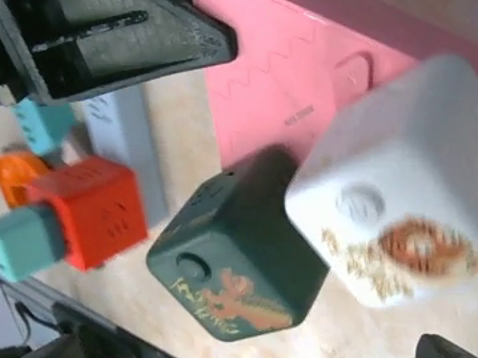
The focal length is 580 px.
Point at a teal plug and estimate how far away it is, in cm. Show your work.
Location: (24, 241)
Edge pixels: (10, 212), (39, 269)
Size in the image = √((39 − 10)² + (269 − 212)²) = 64 px
Real size ≈ 4.3 cm
Distance from the camera = focal length × real size ÷ size in the image = 580 × 4.3 ÷ 64 = 39.0 cm
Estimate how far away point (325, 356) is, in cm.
40.4
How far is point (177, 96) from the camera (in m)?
0.387
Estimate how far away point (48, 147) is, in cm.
49.5
